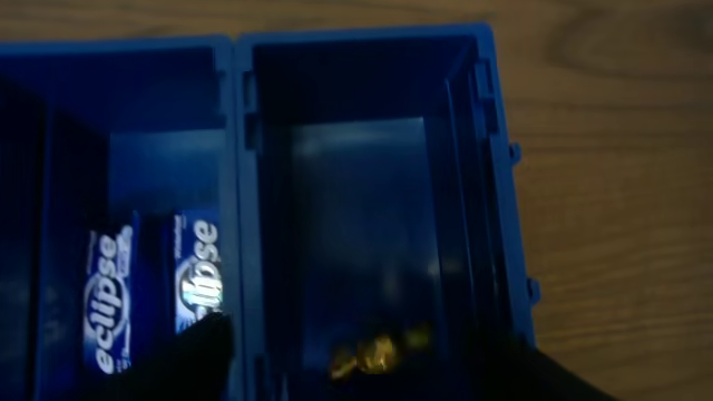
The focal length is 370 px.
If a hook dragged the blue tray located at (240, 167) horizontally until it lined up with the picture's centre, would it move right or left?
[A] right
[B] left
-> A
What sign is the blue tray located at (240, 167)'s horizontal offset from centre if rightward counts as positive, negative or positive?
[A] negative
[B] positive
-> A
